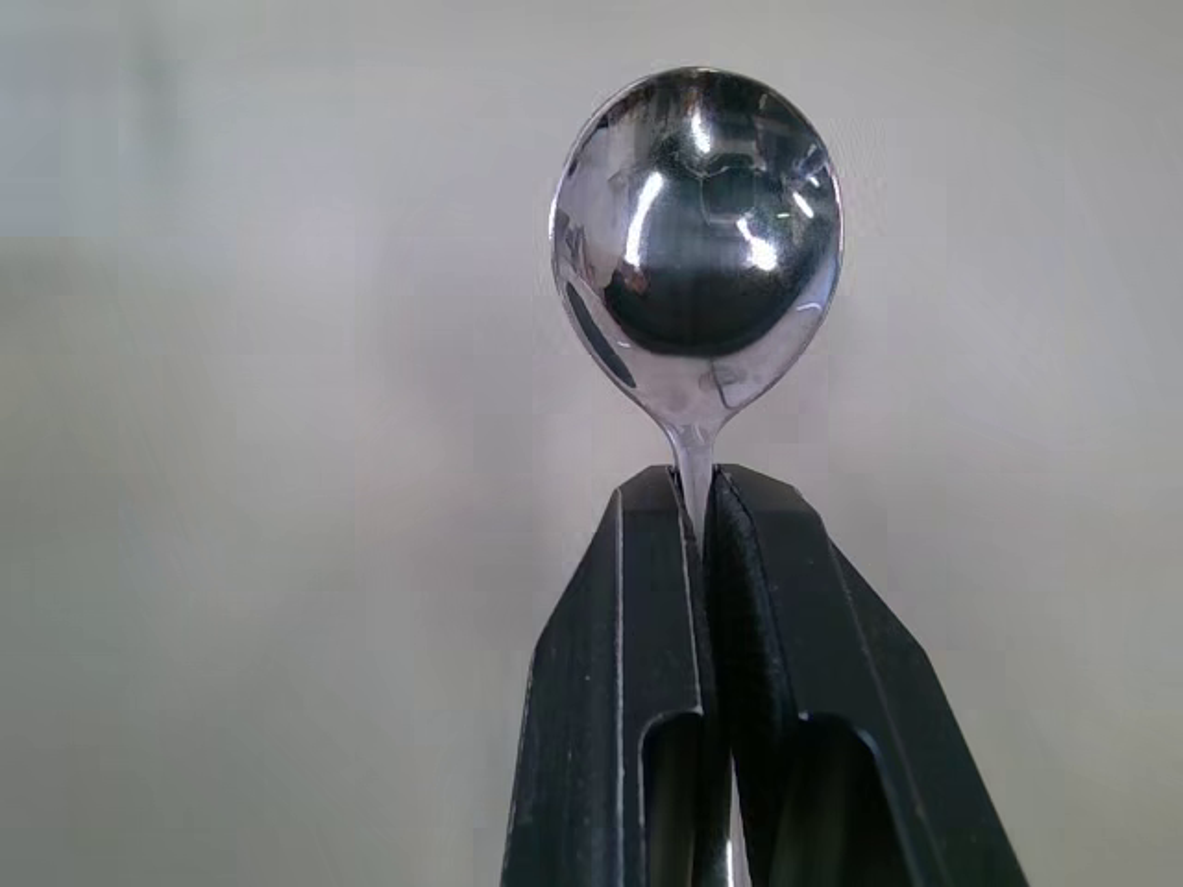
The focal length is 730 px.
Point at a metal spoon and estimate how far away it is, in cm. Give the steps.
Pixel: (695, 211)
Edge pixels: (551, 218), (800, 352)
Size in the image = sqrt((800 - 551)^2 + (352 - 218)^2) = 283 px
Real size: about 4.0 cm
Distance = focal length * real size / size in the image = 730 * 4.0 / 283 = 10.3 cm
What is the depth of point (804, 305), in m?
0.11
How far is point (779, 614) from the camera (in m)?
0.06
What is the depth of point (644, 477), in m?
0.09
